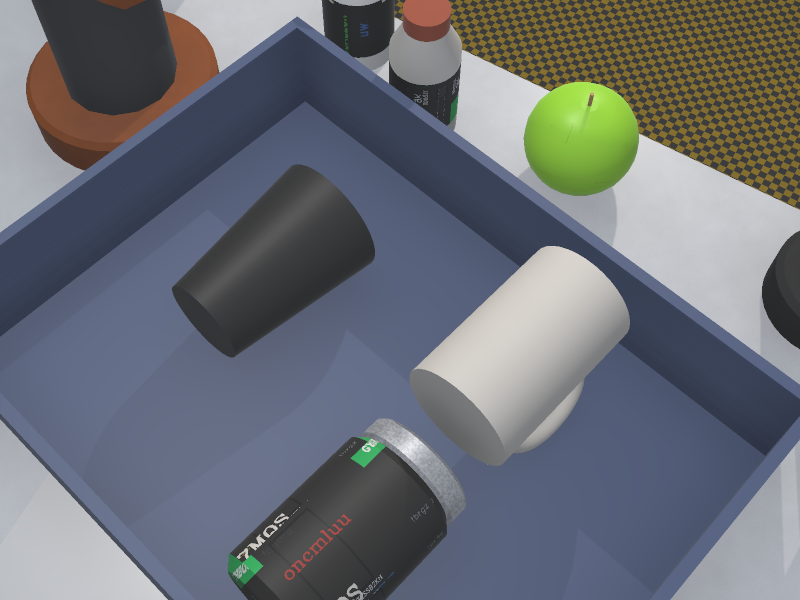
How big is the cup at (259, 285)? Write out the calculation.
Real span ≈ 11.7 cm
Edges: (206, 339), (346, 199)
Span in the image = sqrt((346 - 206)^2 + (339 - 199)^2) = 198 px
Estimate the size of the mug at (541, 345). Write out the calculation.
Real span ≈ 12.1 cm
Edges: (447, 435), (609, 281)
Span in the image = sqrt((609 - 447)^2 + (435 - 281)^2) = 224 px
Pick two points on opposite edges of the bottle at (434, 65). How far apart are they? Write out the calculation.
Real span ≈ 4.5 cm
Edges: (389, 65), (460, 65)
Span in the image = 460 - 389 = 71 px
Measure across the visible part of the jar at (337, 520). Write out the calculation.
Real span ≈ 7.0 cm
Edges: (302, 484), (398, 585)
Span in the image = sqrt((398 - 302)^2 + (585 - 484)^2) = 139 px
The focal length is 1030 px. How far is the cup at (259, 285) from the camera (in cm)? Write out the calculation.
Distance from the camera = focal length * real span / span in the image = 1030 * 11.7 / 198 = 60.9 cm
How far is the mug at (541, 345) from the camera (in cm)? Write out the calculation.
Distance from the camera = focal length * real span / span in the image = 1030 * 12.1 / 224 = 55.6 cm
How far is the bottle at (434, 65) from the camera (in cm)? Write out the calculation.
Distance from the camera = focal length * real span / span in the image = 1030 * 4.5 / 71 = 65.3 cm
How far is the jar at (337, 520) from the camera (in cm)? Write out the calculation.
Distance from the camera = focal length * real span / span in the image = 1030 * 7.0 / 139 = 51.9 cm
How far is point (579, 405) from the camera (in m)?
0.614
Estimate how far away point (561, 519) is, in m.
0.579
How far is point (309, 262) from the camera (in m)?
0.592
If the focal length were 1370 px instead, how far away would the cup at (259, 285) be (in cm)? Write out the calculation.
Distance from the camera = focal length * real span / span in the image = 1370 * 11.7 / 198 = 81.0 cm
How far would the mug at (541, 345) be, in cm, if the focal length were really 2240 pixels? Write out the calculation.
Distance from the camera = focal length * real span / span in the image = 2240 * 12.1 / 224 = 121.0 cm
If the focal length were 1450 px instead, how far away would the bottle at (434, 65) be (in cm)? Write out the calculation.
Distance from the camera = focal length * real span / span in the image = 1450 * 4.5 / 71 = 91.9 cm
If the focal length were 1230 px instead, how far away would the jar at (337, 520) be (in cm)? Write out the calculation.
Distance from the camera = focal length * real span / span in the image = 1230 * 7.0 / 139 = 61.9 cm
